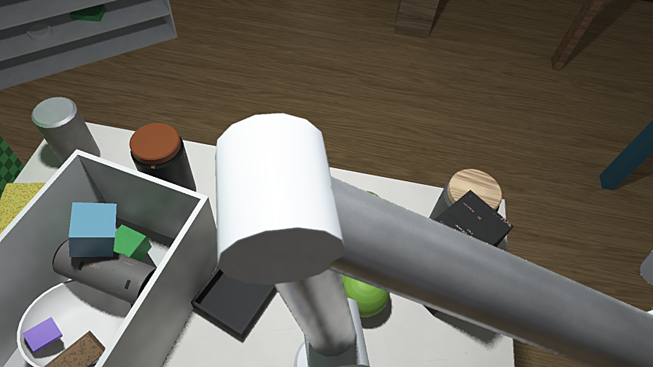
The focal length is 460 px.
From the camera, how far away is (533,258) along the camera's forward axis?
1721mm

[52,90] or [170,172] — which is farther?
[52,90]

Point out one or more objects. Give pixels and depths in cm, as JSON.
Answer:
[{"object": "cube", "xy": [92, 229], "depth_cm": 56.0}, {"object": "block", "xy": [42, 335], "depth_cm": 55.8}, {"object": "jar", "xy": [162, 154], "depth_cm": 66.5}, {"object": "can", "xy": [63, 128], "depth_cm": 72.1}]

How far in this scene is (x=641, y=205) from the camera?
1.899 metres

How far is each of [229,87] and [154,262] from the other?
1522 millimetres

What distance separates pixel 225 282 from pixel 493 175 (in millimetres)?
1511

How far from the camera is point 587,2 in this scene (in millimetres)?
2100

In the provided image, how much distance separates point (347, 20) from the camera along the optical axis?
246.4 centimetres

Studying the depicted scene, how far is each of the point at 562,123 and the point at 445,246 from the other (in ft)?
7.084

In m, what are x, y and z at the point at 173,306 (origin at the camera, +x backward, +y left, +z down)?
(-0.609, 0.203, 0.163)

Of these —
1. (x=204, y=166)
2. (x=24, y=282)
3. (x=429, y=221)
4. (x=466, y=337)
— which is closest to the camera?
(x=429, y=221)

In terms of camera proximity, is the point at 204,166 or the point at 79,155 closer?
the point at 79,155

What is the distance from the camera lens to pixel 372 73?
224.2cm

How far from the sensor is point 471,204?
58.8 cm

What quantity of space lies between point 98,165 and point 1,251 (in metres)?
0.153

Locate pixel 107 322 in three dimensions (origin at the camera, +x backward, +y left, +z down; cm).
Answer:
(-62.5, 29.8, 19.0)

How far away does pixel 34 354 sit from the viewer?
1.850 feet

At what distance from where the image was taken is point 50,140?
73.6cm
